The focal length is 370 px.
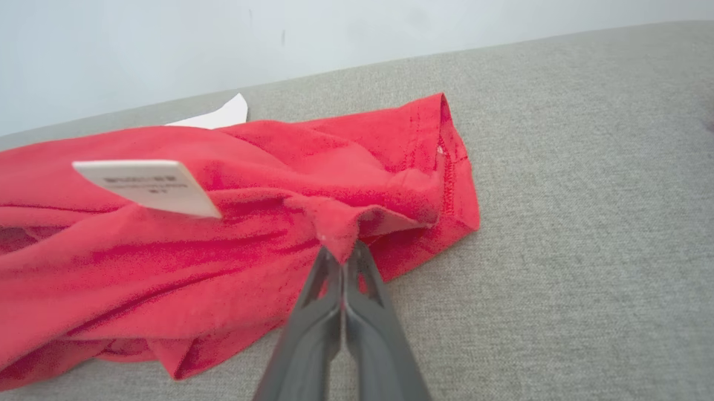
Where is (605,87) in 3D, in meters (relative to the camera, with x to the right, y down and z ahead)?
(0.163, -0.074, 0.242)

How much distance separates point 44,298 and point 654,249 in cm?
25.1

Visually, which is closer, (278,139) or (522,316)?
(522,316)

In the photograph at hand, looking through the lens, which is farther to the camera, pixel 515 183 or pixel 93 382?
pixel 515 183

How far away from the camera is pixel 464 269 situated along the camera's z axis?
5.99 inches

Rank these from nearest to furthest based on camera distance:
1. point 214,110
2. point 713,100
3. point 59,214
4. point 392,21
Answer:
point 59,214 < point 713,100 < point 214,110 < point 392,21

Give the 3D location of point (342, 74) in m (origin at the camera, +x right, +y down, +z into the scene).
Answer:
(-0.013, -0.116, 0.350)

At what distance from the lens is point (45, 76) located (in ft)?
1.81

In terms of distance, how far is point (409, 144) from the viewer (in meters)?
0.20

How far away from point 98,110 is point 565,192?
0.67m

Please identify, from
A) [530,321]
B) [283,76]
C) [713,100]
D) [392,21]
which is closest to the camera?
[530,321]

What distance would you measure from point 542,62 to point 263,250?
26.7 cm

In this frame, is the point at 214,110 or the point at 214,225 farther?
the point at 214,110

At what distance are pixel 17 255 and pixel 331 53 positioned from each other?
452mm

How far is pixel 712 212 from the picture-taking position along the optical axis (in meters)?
0.15

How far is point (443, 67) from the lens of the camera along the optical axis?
1.045 ft

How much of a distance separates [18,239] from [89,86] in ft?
1.60

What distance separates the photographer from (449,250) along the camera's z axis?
0.16 metres

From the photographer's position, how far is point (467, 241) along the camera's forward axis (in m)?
0.16

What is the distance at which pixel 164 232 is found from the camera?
0.13 m

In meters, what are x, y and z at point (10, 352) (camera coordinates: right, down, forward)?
(-0.134, 0.058, 0.128)

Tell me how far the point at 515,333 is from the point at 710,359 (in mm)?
64

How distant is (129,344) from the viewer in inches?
5.88
